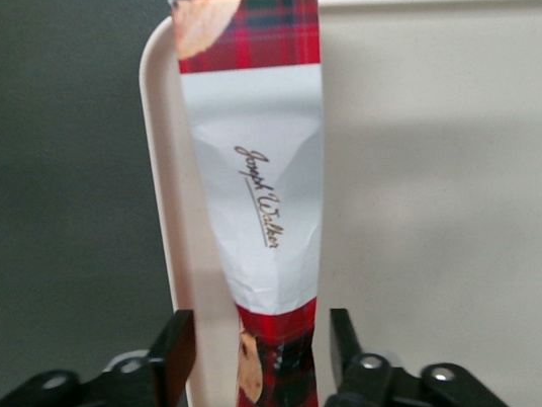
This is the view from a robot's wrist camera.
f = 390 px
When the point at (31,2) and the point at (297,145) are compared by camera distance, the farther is the point at (31,2).
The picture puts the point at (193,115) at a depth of 12.5 cm.
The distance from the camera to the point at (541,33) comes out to 17.2 cm.
